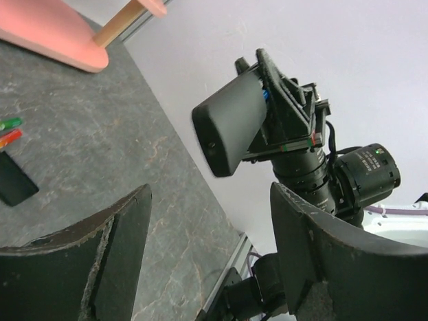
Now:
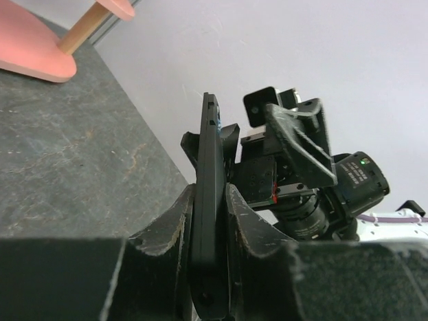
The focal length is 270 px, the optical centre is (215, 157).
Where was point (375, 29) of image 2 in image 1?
[399, 37]
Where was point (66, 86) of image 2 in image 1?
[98, 77]
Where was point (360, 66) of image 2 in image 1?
[381, 73]
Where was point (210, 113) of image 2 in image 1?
moved
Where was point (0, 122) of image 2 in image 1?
[42, 102]
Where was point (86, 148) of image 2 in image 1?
[114, 134]
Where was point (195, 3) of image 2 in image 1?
[222, 6]
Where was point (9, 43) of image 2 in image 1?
[53, 33]
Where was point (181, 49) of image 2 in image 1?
[205, 49]
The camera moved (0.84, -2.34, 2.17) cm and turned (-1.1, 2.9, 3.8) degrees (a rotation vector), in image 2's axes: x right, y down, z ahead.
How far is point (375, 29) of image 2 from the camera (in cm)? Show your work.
In image 1: (399, 37)
Lens distortion: small
With the camera's turn undone = (399, 37) rotated by (1.1, -2.9, -3.8) degrees = (373, 23)
Shift in y = 23 - 29 = -6 px, too small to triangulate
Depth: about 65.0 cm
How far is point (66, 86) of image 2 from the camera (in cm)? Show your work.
In image 1: (98, 77)
Lens distortion: small
With the camera's turn undone = (98, 77) rotated by (1.1, -2.9, -3.8) degrees = (75, 78)
Shift in x = 75 - 66 = 9 px, too small to triangulate
Depth: about 52.9 cm
